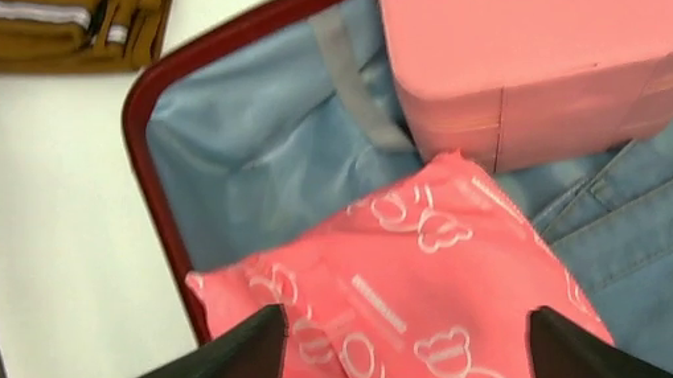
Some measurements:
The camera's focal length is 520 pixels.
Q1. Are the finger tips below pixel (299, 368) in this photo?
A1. no

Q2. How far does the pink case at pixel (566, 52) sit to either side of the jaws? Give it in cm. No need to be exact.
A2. 8 centimeters right

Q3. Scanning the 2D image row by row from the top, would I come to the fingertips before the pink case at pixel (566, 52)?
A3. no

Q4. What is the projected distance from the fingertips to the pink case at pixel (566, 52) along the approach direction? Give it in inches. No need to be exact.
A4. 6 inches

